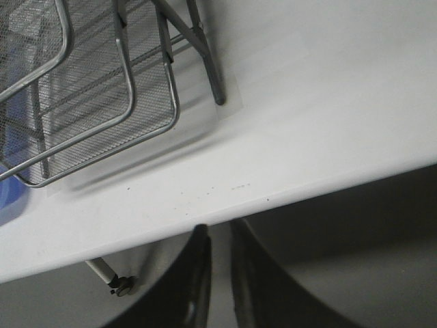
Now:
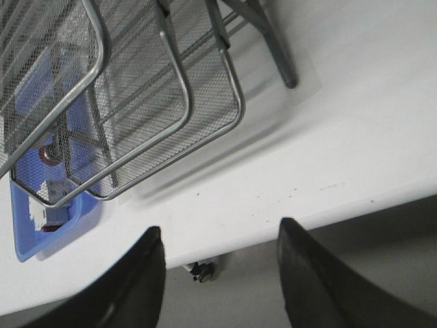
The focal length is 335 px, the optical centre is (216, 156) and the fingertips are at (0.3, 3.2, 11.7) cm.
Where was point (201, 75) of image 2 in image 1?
[146, 82]
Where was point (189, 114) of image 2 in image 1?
[131, 110]
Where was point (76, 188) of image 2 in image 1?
[6, 171]
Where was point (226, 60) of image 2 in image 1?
[168, 72]
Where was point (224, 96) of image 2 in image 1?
[162, 103]
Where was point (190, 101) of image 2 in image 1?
[133, 99]
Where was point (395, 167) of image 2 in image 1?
[287, 174]
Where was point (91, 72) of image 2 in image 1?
[51, 60]
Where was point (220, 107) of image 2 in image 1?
[157, 114]
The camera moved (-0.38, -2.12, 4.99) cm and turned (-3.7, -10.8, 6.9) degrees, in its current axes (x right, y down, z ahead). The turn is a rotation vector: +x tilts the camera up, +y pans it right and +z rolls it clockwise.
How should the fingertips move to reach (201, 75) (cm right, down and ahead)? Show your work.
Match in image 1: (146, 82)
Lens distortion: small
With the camera's turn undone = (146, 82) rotated by (3.7, 10.8, -6.9) degrees = (200, 66)
Parallax in y = 66 - 75 = -9 px, too small to triangulate
Depth by eye ~ 33.2 cm
Right of the camera ~ -1.4 cm
Down from the camera ~ -7.9 cm
From the fingertips = (right, down, depth) - fingertips = (-1.4, -7.9, 33.2) - (0.3, 3.2, 11.7) = (-1.7, -11.1, 21.5) cm
Would closing now pinch that exact spot? no
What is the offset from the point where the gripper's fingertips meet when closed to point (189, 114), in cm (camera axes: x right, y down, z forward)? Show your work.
Match in image 1: (131, 110)
Lens distortion: small
With the camera's turn undone = (131, 110) rotated by (3.7, 10.8, -6.9) degrees = (189, 96)
Parallax in y = 96 - 114 = -18 px
Pixels from centre = 96 - 156 = -60 px
Depth = (focal length * move down - pixels from centre * move ahead) / parallax = (335 * (-2.12) - (-60) * 4.99) / (-18) = (-710.2 - (-299.4)) / (-18) = -410.8 / (-18) = 22.8 cm
Right of the camera = (x - centre x) * depth / focal length = (189 - 216) * 22.8 / 335 = -1.8 cm
Down from the camera = (y - centre y) * depth / focal length = (114 - 156) * 22.8 / 335 = -2.9 cm
From the fingertips = (right, down, depth) - fingertips = (-1.8, -2.9, 22.8) - (0.3, 3.2, 11.7) = (-2.1, -6.1, 11.1) cm
Would closing now pinch that exact spot? no
